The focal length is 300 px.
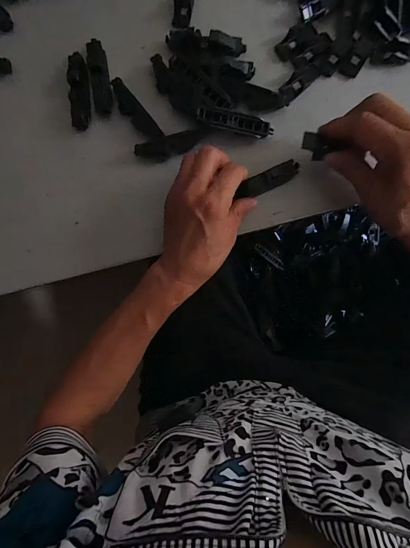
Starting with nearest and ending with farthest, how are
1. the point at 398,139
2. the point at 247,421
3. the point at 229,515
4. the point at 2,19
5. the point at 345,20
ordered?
the point at 229,515, the point at 398,139, the point at 247,421, the point at 345,20, the point at 2,19

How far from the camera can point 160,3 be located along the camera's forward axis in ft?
1.067

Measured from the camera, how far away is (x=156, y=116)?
32.2cm

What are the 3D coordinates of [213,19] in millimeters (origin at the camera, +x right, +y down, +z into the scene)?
(9, -269, 320)

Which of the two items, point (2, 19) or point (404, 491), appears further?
point (2, 19)

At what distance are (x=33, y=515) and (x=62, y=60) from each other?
426 mm

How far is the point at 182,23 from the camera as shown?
1.056 ft

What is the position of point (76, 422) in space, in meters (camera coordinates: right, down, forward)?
(-0.125, 0.144, 0.293)

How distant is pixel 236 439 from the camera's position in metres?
0.244

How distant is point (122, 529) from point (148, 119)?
351 millimetres

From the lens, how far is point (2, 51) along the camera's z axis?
0.334 metres

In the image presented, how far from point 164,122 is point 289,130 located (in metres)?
0.131

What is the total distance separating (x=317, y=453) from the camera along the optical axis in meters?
0.242

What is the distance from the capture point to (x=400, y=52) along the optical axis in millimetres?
295

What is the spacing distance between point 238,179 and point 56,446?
11.11 inches

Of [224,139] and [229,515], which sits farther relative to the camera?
[224,139]

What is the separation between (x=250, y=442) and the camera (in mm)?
243

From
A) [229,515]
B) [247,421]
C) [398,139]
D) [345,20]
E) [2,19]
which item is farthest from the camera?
[2,19]

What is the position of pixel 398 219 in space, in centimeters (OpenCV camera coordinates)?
(16.1, -4.5, 25.1)

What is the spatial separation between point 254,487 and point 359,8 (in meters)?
0.434

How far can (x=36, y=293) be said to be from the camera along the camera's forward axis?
89.7 centimetres

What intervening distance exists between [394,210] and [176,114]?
0.753 ft
